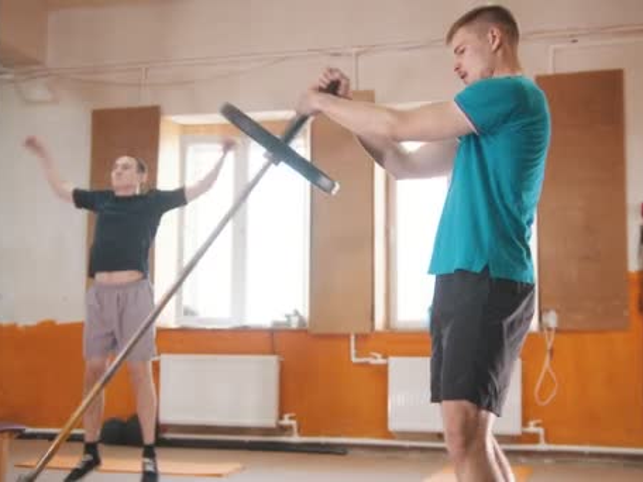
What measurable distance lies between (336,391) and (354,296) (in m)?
0.60

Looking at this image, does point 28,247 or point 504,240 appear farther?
point 28,247

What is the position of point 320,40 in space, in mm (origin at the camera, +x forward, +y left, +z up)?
(5180, 4, 1308)

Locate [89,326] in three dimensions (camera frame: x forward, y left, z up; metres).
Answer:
(3.80, 1.10, -0.41)

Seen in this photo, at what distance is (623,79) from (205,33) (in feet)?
8.96

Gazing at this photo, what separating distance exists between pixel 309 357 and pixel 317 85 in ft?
10.3

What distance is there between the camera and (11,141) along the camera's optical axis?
18.9ft

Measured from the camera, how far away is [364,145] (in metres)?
2.18

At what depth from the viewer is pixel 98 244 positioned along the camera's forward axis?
384 cm

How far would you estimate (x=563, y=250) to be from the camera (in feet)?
15.3

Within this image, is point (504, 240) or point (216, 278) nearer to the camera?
point (504, 240)

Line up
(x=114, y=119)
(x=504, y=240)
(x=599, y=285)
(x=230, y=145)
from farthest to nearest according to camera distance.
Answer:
(x=114, y=119), (x=599, y=285), (x=230, y=145), (x=504, y=240)

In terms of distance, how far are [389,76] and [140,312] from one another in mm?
2271

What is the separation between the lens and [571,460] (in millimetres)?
4555

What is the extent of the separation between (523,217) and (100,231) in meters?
2.54

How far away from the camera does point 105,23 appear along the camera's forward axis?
18.5 feet

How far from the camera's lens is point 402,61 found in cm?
503

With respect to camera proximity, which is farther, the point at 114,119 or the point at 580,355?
the point at 114,119

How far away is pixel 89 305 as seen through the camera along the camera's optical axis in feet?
12.5

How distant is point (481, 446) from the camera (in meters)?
1.69

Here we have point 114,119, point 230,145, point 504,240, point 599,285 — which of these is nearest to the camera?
point 504,240

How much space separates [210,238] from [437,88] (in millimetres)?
2975

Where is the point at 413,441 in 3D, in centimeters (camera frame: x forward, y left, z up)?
(475, -55, -120)
